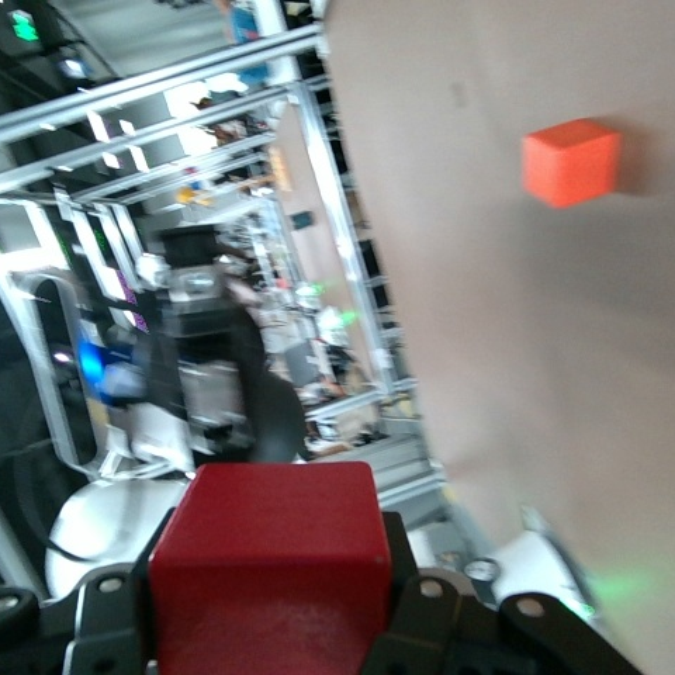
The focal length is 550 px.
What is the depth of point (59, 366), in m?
0.325
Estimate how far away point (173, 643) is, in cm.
11.6
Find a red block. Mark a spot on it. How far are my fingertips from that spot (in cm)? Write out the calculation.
Where the fingertips would meet: at (288, 537), depth ≈ 16.4 cm
Red block: at (272, 568), depth ≈ 11.4 cm
Ahead = object depth - fingertip depth = 11.4 - 16.4 = -5.0 cm
Right of the fingertips ≈ 0.0 cm
Down from the fingertips ≈ -1.1 cm
Total distance = √(ahead² + right² + down²) = √((-5.0)² + 0.0² + (-1.1)²) = 5.1 cm
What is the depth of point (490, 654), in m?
0.103
